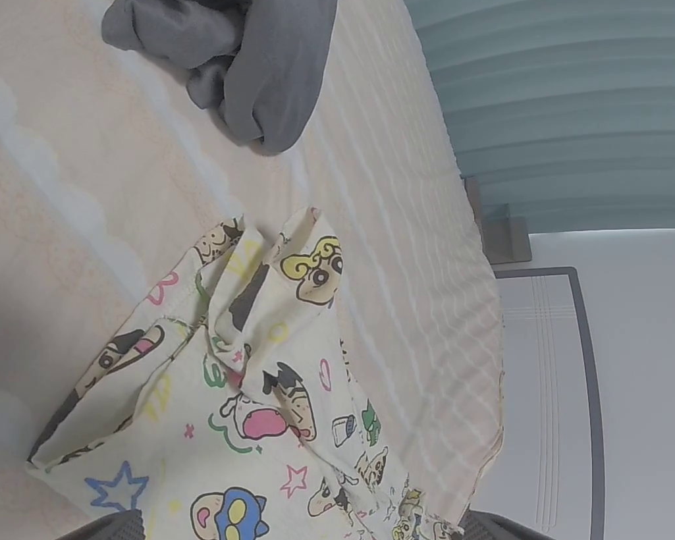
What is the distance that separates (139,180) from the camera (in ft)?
0.47

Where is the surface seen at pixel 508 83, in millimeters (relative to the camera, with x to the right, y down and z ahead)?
(717, -808, 1333)

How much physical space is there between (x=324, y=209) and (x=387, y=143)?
9.99 inches

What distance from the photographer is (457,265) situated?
0.92m

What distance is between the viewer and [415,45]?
3.145 feet

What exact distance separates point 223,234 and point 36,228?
97mm

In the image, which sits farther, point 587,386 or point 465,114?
point 465,114

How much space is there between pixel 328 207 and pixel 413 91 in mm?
606

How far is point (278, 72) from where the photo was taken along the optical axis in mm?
174

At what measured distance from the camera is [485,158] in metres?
1.62

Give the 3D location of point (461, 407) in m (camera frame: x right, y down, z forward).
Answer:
(0.281, 0.294, 0.699)

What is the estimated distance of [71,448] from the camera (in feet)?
0.28

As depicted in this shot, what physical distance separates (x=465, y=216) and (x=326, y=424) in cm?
112.2

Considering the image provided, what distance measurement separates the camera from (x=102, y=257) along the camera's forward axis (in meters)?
0.12

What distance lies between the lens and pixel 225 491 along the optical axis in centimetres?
14.5

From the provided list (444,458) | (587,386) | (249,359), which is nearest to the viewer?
(249,359)

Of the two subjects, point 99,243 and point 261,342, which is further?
point 261,342

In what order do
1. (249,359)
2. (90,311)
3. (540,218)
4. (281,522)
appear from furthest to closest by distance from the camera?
1. (540,218)
2. (281,522)
3. (249,359)
4. (90,311)

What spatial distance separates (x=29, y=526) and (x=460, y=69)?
1.71 metres

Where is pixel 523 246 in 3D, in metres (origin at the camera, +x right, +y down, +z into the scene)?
(0.927, -0.146, 1.638)

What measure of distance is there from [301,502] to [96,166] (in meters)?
0.23

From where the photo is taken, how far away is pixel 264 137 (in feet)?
0.69
